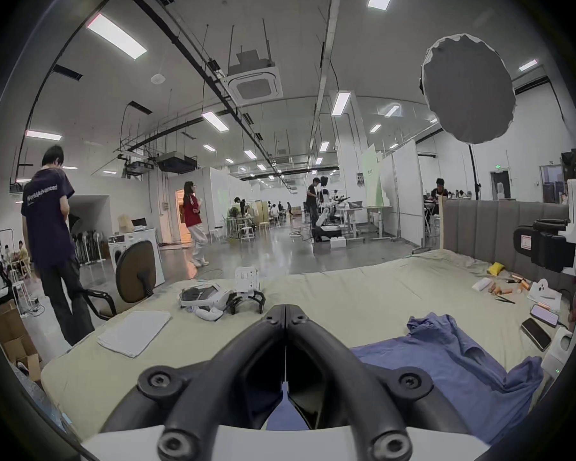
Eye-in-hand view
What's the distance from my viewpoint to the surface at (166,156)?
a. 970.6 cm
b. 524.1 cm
b

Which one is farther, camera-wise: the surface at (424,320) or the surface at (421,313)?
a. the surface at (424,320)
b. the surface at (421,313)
b

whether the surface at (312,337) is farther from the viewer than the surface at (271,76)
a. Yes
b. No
b

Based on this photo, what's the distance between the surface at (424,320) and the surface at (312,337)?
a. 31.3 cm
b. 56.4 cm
b

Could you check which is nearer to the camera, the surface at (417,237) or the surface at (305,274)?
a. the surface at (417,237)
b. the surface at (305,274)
b

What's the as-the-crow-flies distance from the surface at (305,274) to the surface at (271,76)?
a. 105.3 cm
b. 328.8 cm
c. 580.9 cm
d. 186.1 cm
b

